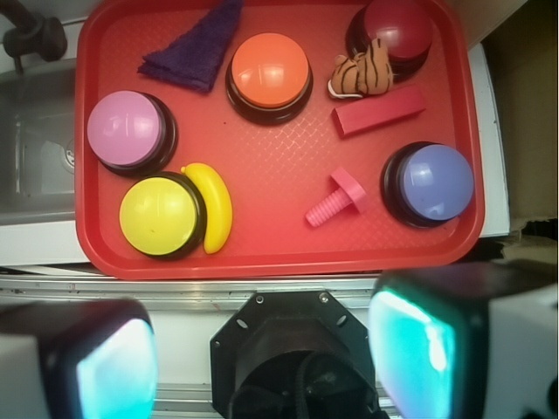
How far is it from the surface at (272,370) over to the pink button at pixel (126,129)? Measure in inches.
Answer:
Around 9.2 in.
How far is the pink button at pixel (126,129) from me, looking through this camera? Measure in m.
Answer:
Roughly 0.256 m.
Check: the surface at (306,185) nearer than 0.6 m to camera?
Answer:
yes
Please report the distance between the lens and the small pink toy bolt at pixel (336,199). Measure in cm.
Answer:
Approximately 27.0 cm.
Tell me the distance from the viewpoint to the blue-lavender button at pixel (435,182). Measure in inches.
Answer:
It's about 10.2 in away.
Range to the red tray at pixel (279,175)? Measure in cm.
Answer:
That's 29.1 cm.
